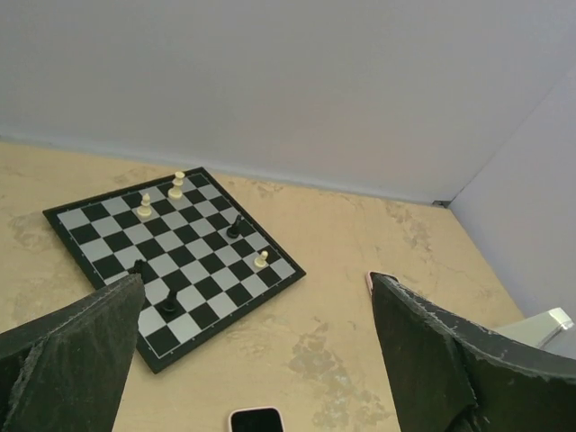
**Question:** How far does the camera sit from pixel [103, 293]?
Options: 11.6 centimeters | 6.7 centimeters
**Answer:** 11.6 centimeters

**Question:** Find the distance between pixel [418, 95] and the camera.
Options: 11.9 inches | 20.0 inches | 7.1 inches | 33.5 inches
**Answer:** 33.5 inches

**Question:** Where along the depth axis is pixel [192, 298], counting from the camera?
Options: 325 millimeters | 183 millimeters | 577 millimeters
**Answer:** 577 millimeters

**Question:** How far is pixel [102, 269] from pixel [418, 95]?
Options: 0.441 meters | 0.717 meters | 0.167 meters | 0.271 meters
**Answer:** 0.717 meters

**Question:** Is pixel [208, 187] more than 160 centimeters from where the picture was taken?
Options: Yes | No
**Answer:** No

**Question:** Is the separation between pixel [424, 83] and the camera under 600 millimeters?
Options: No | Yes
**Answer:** No

